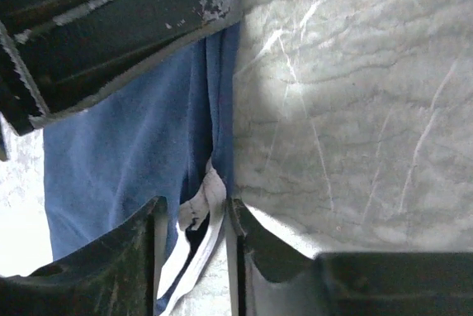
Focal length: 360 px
sideways move needed to align with the cloth near (144, 147)? Report lengths in centimetres.
Left by 2.7 cm
Compute the depth of the cloth near (144, 147) in camera coordinates. Report lengths in centimetres.
Approx. 17.9 cm
